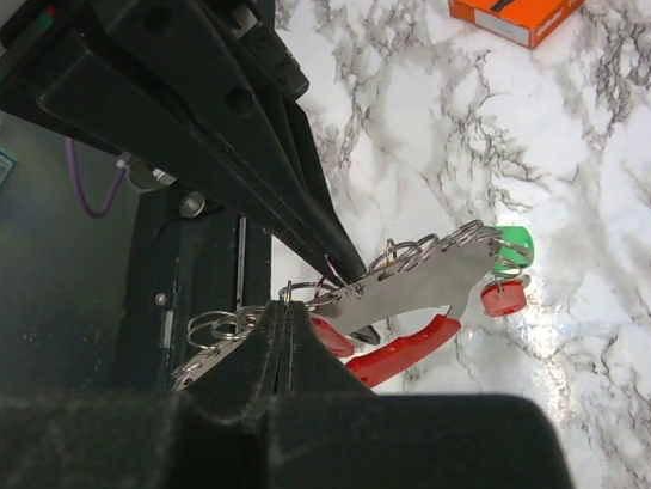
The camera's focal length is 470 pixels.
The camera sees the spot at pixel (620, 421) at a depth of 28 cm.
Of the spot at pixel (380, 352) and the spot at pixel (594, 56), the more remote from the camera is the spot at pixel (594, 56).
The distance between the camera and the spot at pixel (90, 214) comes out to 53 cm.
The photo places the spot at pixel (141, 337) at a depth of 43 cm.
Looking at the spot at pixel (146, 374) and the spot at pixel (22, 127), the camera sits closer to the spot at pixel (146, 374).
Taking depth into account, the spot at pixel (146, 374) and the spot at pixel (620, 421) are 36 cm apart.
